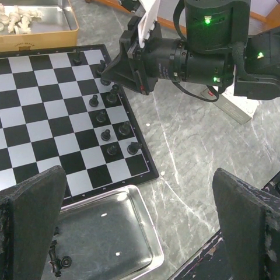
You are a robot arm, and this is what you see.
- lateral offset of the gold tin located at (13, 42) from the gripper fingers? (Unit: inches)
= left by 8.6
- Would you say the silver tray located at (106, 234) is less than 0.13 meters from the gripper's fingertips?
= nope
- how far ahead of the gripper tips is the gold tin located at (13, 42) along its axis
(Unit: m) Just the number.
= 0.301
